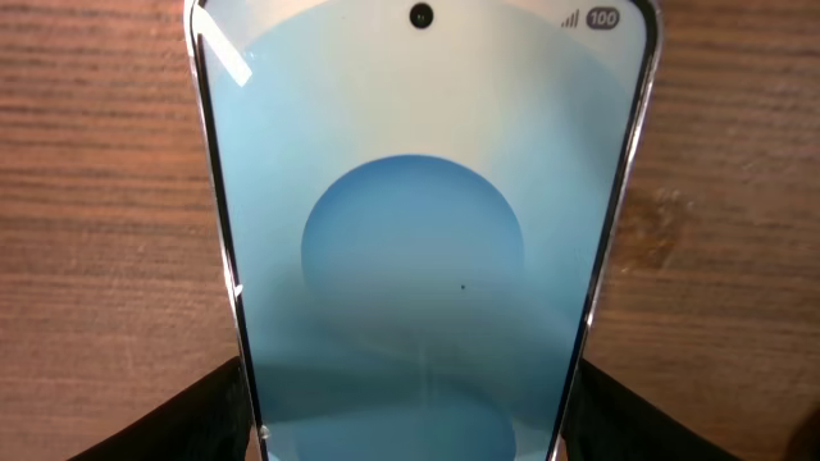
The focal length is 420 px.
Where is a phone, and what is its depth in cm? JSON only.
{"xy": [423, 123], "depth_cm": 7.2}
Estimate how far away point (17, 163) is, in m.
0.084
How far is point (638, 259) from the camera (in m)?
0.086
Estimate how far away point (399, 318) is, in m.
0.085
